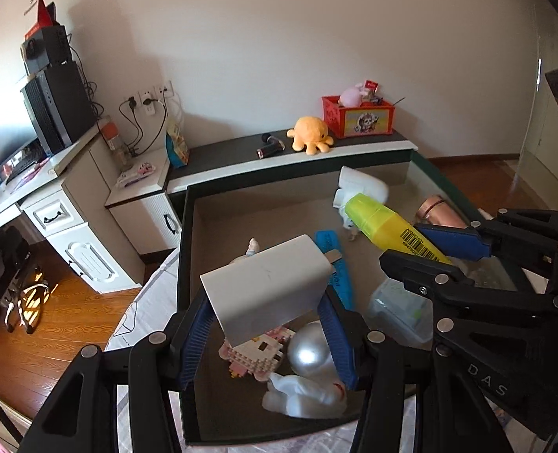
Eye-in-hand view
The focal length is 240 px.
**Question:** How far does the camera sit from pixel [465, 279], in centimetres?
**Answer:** 8.7

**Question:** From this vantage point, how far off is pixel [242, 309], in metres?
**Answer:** 0.078

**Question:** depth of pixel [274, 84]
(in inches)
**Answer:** 40.9

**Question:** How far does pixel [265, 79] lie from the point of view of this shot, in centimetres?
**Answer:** 101.2

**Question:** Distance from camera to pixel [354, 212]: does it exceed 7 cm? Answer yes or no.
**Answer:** Yes.

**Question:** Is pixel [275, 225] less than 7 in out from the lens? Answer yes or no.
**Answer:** No.

